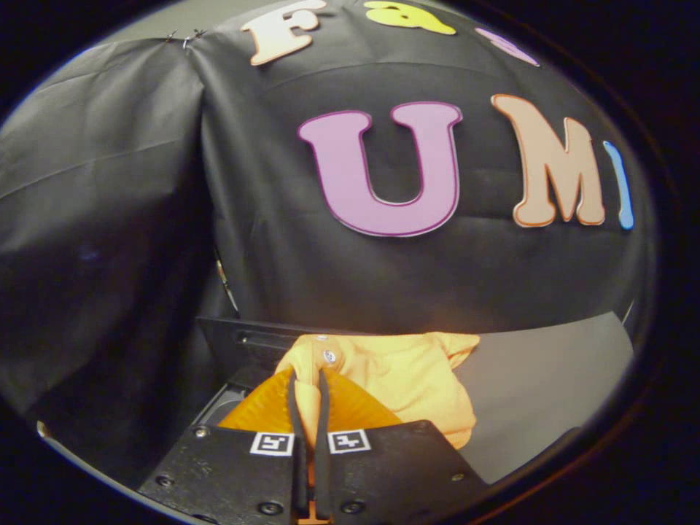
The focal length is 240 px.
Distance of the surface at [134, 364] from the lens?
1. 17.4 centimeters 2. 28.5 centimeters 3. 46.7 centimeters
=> 2.
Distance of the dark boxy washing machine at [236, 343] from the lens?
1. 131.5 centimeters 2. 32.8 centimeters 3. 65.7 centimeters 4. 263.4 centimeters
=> 2.
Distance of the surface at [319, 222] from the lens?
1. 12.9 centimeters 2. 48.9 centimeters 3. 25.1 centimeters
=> 2.
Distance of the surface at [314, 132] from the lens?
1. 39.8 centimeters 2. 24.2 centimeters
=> 1.
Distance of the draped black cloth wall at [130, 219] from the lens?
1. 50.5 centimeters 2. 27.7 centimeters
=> 2.
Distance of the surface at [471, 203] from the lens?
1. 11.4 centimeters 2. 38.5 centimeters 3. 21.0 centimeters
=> 2.
